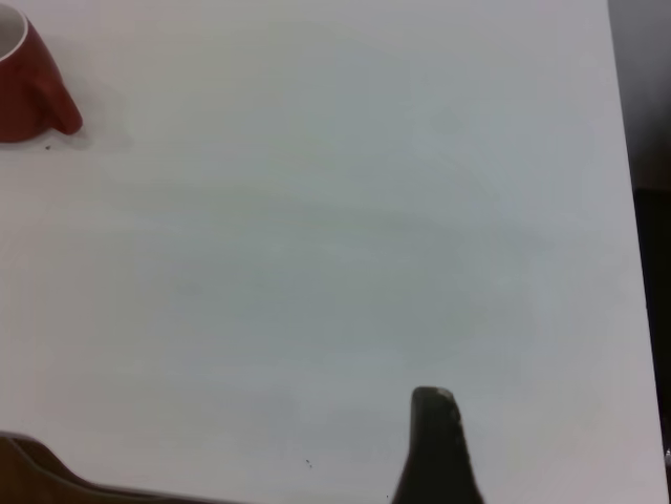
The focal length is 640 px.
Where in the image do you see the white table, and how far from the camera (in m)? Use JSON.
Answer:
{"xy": [346, 242], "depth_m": 0.531}

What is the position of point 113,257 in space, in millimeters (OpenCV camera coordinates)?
(-174, 0, 516)

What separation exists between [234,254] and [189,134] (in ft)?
0.43

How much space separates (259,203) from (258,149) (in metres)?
0.06

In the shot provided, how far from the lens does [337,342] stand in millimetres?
489

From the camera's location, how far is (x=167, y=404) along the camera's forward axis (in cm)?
46.3

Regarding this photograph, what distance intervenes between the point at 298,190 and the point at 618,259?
27.3 cm

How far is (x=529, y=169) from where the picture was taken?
0.57 meters

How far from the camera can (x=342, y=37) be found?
2.103ft

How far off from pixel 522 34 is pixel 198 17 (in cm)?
32.7

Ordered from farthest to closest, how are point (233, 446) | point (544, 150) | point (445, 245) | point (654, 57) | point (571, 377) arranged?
point (654, 57), point (544, 150), point (445, 245), point (571, 377), point (233, 446)

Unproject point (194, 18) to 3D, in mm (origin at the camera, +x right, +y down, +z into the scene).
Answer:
(-136, -240, 645)

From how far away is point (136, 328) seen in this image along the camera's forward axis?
1.604 ft

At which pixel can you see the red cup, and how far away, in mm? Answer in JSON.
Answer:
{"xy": [25, 90], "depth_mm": 510}

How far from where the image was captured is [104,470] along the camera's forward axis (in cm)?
44.0

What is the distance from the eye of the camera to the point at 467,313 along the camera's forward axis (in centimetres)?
50.5

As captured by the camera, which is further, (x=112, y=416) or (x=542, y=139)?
(x=542, y=139)

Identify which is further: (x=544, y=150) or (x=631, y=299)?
(x=544, y=150)

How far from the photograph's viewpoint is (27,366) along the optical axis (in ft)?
1.55
